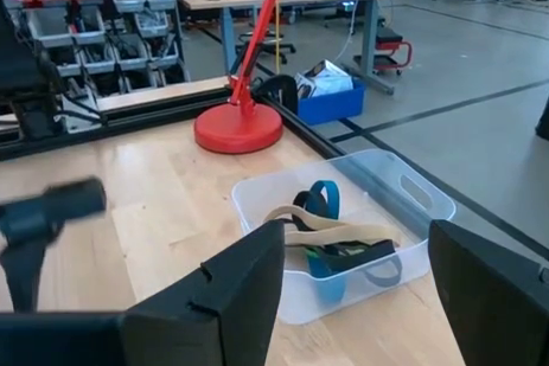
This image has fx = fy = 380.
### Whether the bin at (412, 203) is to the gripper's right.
Yep.

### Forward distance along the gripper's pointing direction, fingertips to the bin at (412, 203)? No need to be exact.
30 centimeters.

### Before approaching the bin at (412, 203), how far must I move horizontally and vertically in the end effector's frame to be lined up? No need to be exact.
Right 10 centimeters, down 14 centimeters.

